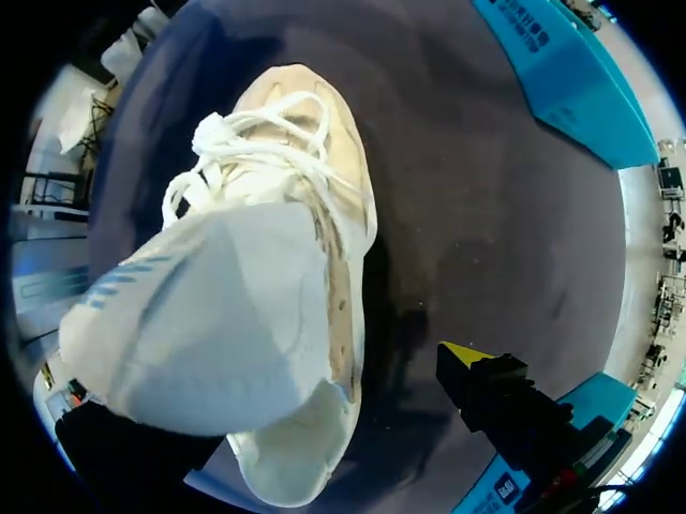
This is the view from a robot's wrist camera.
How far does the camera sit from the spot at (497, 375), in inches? approximately 2.4 in
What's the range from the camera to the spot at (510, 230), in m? approximately 0.179 m
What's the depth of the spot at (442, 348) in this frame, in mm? approximately 102 mm
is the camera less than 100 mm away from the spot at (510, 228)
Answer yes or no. no
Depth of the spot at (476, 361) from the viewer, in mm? approximately 78 mm
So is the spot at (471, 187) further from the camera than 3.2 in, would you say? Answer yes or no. yes
